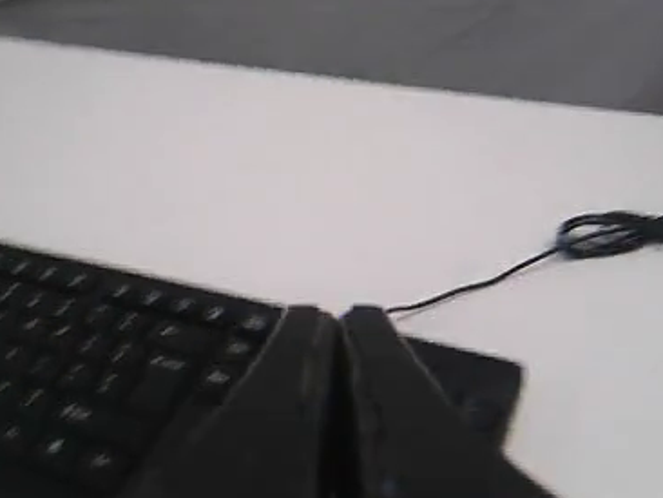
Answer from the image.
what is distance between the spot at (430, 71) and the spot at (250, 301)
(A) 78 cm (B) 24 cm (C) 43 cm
(A)
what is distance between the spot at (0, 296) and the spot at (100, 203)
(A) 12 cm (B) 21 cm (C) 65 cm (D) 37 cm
(A)
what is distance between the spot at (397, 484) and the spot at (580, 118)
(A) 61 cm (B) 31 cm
(A)
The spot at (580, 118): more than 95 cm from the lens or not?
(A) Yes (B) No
(B)
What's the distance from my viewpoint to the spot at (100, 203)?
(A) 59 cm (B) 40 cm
(A)
